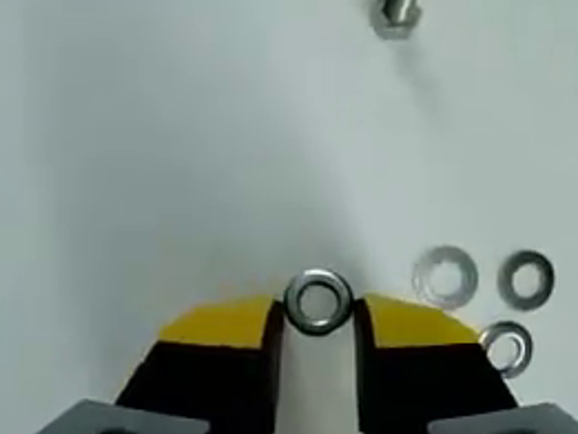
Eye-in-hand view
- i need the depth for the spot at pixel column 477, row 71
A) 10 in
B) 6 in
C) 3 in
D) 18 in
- B
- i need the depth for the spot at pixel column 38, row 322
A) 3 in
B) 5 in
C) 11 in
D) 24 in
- B
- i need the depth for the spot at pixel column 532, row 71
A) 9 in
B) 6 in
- B
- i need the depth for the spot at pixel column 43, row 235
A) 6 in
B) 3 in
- A
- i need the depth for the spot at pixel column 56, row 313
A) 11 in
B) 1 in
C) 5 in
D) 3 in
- C
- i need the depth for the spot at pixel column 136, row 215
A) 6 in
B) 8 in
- A
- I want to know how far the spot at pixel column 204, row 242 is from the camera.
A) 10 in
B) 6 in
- B
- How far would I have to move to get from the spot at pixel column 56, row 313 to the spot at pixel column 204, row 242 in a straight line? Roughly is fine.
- 2 in
